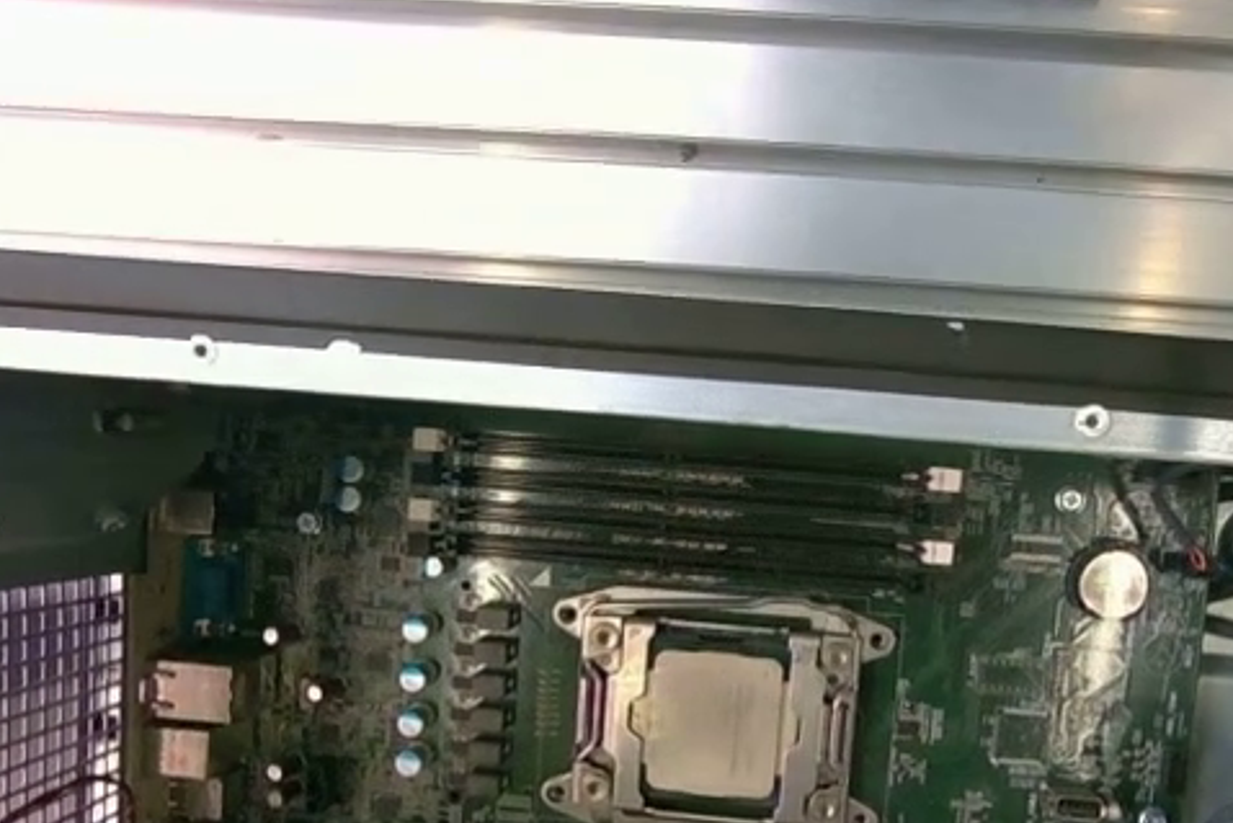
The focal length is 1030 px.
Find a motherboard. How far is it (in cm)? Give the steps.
Pixel: (558, 669)
Endpoints: (157, 737), (1179, 801)
Apparent span = √((1179 − 157)² + (801 − 737)²) = 1024 px
Actual span ≈ 30.5 cm
Depth = focal length × actual span ÷ apparent span = 1030 × 30.5 ÷ 1024 = 30.7 cm
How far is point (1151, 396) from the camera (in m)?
0.15
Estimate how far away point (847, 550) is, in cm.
30.7
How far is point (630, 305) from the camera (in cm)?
15.7
